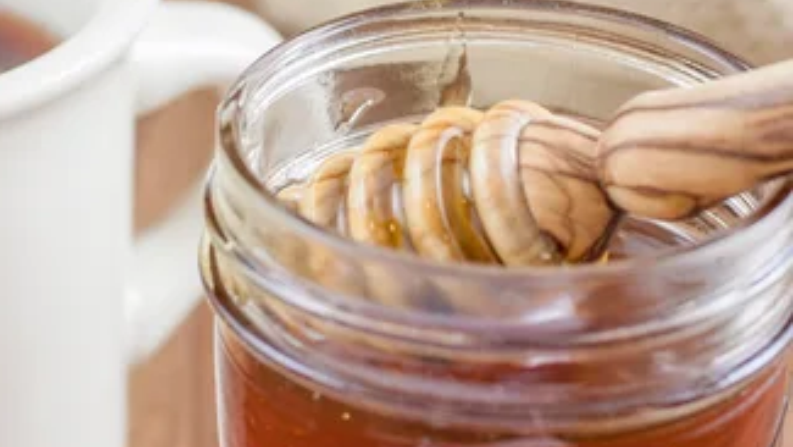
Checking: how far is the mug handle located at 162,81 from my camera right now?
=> 43cm
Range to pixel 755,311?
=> 36cm
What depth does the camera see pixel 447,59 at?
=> 40cm
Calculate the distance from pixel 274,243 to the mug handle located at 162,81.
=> 8cm
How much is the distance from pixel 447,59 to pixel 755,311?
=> 6cm
